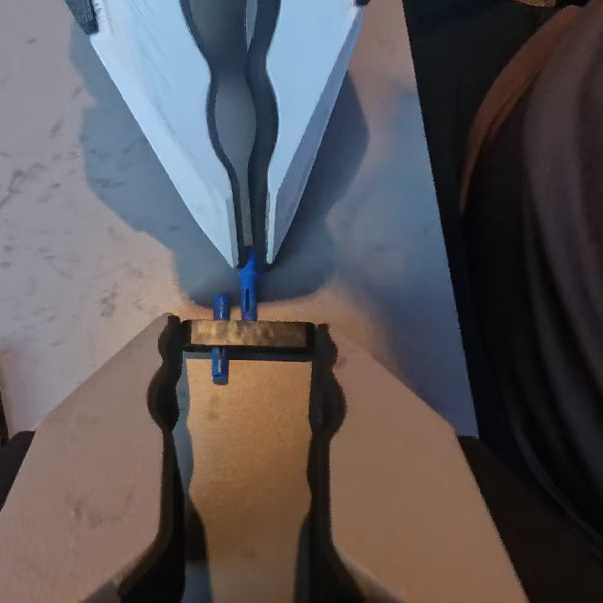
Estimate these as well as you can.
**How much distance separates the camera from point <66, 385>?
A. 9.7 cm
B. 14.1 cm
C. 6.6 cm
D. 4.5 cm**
B

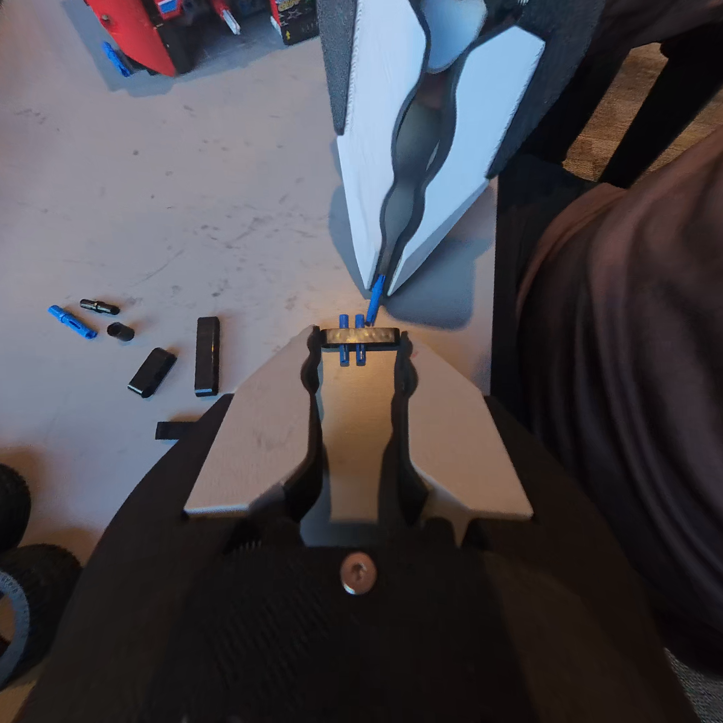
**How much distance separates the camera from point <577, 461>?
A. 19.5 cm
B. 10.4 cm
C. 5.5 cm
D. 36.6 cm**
A

